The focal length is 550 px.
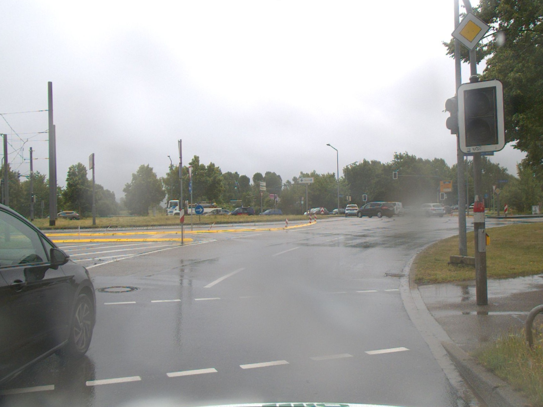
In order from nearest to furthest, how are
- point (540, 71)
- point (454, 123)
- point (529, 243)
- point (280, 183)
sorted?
point (454, 123), point (540, 71), point (529, 243), point (280, 183)

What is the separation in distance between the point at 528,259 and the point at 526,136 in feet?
28.7

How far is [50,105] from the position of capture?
1345 inches

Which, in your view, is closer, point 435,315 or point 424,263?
point 435,315

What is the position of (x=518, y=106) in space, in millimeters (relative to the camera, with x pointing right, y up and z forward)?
(7250, 2720, 16011)

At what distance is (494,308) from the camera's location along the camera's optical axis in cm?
800

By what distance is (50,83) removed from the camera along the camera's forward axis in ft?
112

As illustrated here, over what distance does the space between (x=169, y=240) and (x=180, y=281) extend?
1.82m

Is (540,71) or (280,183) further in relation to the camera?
(280,183)

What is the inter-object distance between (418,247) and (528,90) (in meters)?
6.42

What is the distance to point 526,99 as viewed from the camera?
1580cm

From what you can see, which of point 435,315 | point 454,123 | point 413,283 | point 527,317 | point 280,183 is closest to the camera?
point 527,317

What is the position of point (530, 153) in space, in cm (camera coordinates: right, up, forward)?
(1132, 210, 2382)

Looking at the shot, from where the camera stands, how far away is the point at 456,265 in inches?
480

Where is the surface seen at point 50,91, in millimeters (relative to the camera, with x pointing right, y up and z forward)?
(-13753, 6639, 34178)

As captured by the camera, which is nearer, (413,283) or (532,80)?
(413,283)

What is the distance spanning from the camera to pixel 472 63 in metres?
8.22

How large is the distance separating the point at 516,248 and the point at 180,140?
1211 centimetres

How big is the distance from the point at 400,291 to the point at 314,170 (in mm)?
35668

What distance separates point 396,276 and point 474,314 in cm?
440

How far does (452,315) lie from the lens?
762cm

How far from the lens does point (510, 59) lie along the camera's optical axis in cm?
802

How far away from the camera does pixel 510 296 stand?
857 cm
